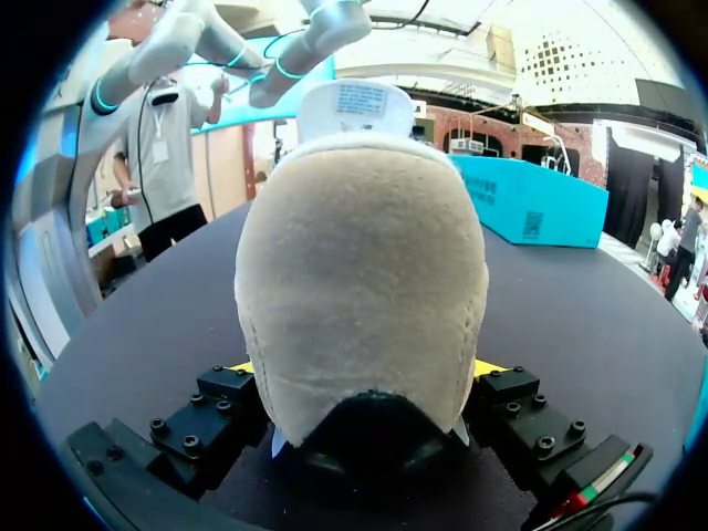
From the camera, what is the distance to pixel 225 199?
134.76 inches

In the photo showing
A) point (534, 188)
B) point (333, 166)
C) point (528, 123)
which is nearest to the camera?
point (333, 166)

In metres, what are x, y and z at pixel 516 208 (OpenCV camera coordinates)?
(0.242, -0.105, 0.320)

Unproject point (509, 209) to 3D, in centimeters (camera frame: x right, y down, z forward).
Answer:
(24.0, -10.7, 33.8)

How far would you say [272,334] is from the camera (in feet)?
0.177

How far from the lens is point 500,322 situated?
6.73 inches

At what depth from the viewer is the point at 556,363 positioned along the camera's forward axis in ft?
0.400

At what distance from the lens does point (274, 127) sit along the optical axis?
390.3cm

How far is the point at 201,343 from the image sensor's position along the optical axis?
14.5cm

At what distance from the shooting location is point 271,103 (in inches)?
41.39

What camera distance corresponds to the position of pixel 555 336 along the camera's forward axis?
0.481 feet

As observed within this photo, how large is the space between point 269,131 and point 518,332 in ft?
17.280

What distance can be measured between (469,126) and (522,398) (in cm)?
709.3

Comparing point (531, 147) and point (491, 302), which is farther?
point (531, 147)

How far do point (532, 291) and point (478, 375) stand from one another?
191 mm

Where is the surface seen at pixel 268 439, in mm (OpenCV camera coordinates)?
(-51, 84, 87)

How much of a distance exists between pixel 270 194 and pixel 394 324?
0.043 meters

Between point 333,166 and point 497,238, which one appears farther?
point 497,238

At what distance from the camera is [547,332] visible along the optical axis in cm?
15.3

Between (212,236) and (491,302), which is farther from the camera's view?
(212,236)

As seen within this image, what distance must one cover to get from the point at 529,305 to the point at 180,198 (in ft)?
3.758

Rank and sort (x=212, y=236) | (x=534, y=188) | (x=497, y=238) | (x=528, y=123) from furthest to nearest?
(x=528, y=123) → (x=212, y=236) → (x=497, y=238) → (x=534, y=188)

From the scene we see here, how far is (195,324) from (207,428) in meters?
0.161
